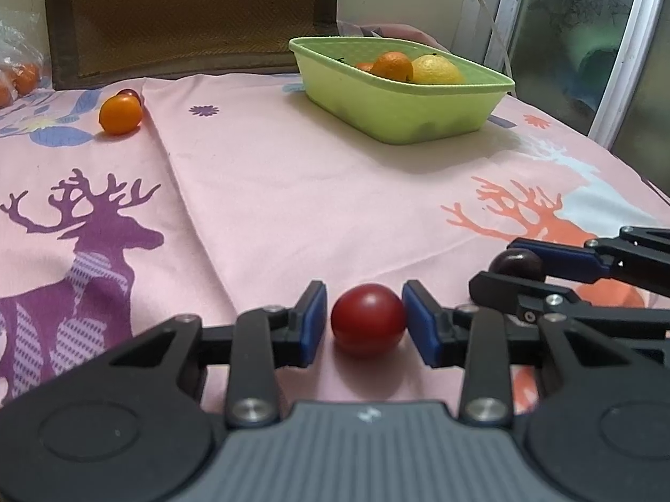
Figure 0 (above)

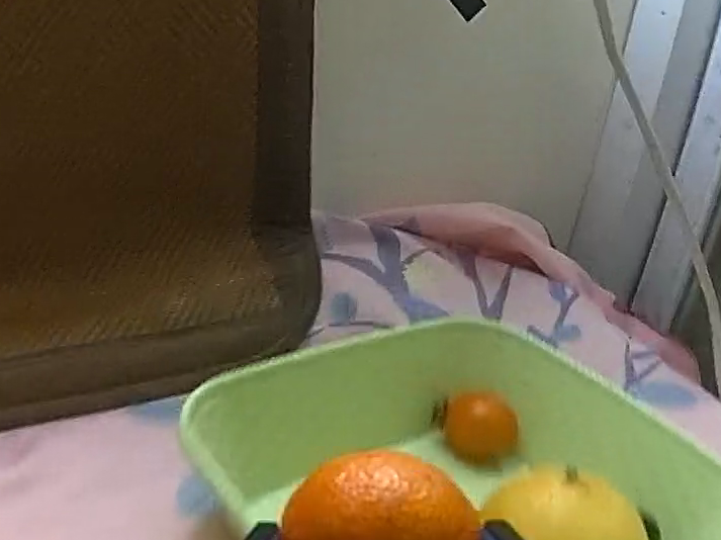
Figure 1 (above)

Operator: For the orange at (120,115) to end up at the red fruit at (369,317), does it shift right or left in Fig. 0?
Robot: right
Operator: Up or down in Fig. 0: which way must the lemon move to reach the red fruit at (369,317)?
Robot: down
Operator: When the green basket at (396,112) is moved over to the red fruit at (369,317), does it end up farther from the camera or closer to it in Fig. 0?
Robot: closer
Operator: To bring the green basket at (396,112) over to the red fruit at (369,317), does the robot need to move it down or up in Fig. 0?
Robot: down
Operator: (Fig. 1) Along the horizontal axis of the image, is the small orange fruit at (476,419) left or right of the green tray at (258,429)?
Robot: right
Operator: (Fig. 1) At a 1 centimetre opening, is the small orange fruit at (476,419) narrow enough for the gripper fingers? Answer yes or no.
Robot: No.
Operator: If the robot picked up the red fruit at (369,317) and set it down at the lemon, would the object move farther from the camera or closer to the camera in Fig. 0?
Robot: farther
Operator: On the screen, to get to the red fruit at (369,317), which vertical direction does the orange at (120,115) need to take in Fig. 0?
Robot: down
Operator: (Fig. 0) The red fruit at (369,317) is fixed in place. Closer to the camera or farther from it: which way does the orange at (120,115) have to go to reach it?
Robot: closer
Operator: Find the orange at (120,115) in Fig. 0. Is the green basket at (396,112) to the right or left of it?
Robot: right
